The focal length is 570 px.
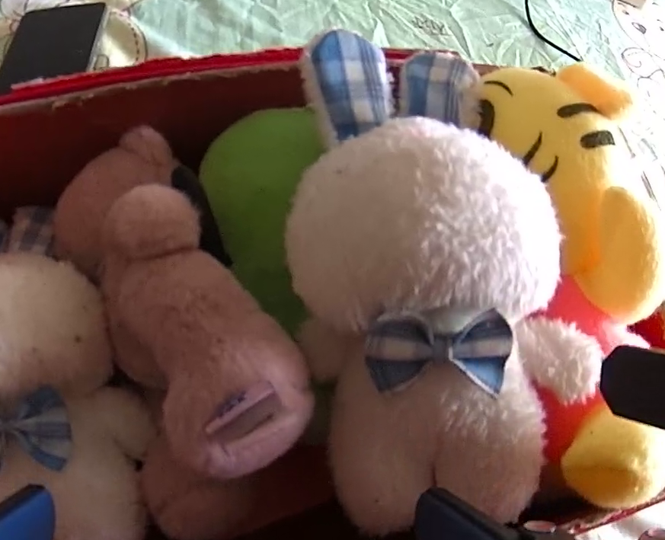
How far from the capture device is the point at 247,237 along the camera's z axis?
0.195 metres

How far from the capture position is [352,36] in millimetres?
191

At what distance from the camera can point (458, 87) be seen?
197mm

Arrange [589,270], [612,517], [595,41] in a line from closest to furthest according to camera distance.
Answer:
[612,517] → [589,270] → [595,41]

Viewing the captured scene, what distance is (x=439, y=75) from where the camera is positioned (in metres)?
0.198

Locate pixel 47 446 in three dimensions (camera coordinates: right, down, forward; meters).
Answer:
(-0.090, 0.055, 0.158)

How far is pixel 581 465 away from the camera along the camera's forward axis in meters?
0.148

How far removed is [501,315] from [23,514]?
0.126m

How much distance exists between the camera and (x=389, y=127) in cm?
15.6

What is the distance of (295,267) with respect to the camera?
0.152 meters

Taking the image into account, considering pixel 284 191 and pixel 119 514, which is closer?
pixel 119 514

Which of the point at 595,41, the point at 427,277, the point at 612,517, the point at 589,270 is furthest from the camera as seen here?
the point at 595,41

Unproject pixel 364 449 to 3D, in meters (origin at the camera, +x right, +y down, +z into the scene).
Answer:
(0.010, 0.052, 0.161)

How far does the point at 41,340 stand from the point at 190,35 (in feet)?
1.046

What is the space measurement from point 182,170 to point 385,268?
8.7 cm

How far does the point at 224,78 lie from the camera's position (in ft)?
0.693

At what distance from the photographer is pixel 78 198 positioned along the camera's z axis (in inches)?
7.96

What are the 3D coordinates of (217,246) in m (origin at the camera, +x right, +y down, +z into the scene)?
(-0.038, -0.008, 0.187)

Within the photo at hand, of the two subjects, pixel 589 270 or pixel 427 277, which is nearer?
pixel 427 277

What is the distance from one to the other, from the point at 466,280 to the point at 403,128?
46mm

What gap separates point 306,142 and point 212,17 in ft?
0.894

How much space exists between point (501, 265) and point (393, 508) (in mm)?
80

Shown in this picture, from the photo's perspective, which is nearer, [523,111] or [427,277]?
[427,277]
